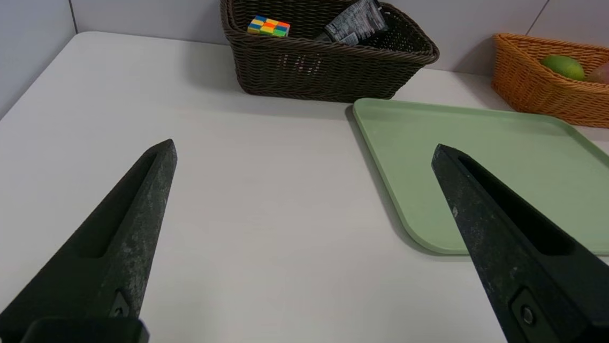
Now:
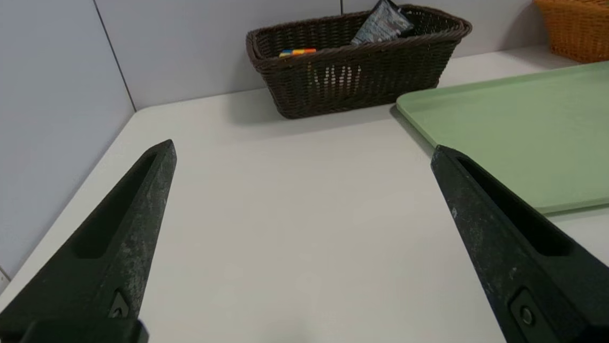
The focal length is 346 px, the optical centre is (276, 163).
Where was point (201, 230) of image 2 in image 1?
hidden
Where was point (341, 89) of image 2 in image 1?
[305, 79]
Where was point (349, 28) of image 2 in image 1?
[328, 11]
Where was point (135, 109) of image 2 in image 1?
[76, 29]
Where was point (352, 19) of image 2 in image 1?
[334, 2]
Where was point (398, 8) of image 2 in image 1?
[379, 6]
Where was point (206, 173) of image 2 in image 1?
[152, 137]
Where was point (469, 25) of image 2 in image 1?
[437, 52]
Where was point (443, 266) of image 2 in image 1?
[359, 287]
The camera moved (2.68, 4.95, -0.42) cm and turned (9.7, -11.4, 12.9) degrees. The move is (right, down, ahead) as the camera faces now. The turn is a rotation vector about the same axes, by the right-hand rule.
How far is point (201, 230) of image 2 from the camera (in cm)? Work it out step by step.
In image 1: hidden, so can't triangulate
Depth by eye ≈ 32.8 cm
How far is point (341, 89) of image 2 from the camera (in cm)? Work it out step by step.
In image 1: (305, 79)
Lens distortion: small
With the camera's turn undone = (305, 79) rotated by (-9.7, 11.4, -12.9) degrees = (361, 125)
Disparity in y = 125 - 89 = 36 px
Pixels from centre = 125 - 163 = -38 px
Depth = (focal length × move down - pixels from centre × move ahead) / disparity = (346 × 4.95 - (-38) × (-0.42)) / 36 = (1712.7 - 15.96) / 36 = 1696.74 / 36 = 47.1 cm
